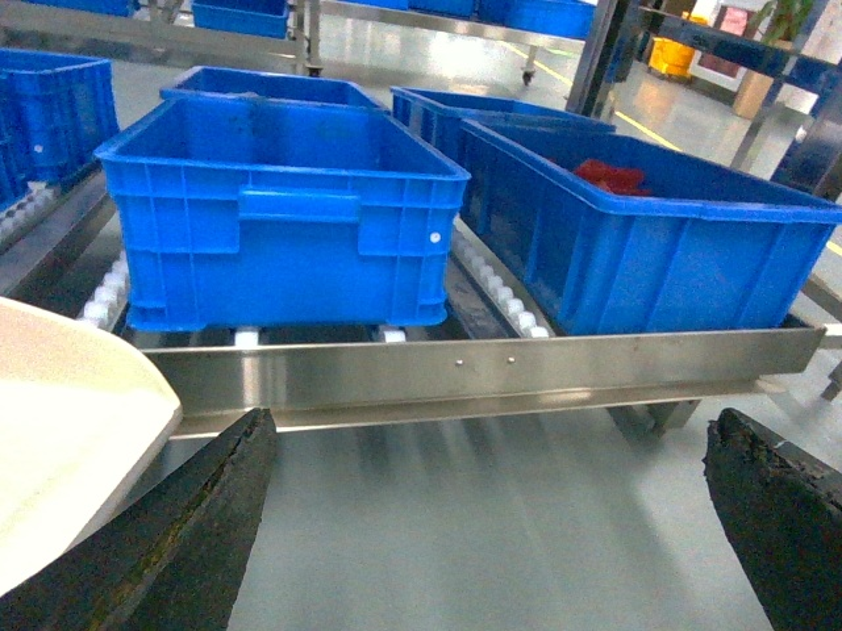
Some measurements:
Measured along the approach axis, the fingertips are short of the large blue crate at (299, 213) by 36.8 cm.
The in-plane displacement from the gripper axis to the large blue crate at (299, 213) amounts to 12.9 cm to the left and 7.5 cm down.
